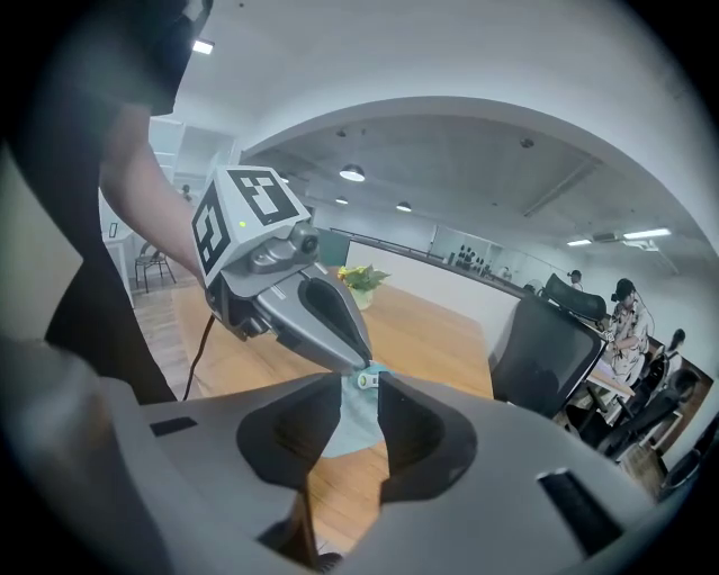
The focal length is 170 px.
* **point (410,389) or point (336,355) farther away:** point (336,355)
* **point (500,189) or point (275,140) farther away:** point (500,189)
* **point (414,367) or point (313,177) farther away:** point (313,177)
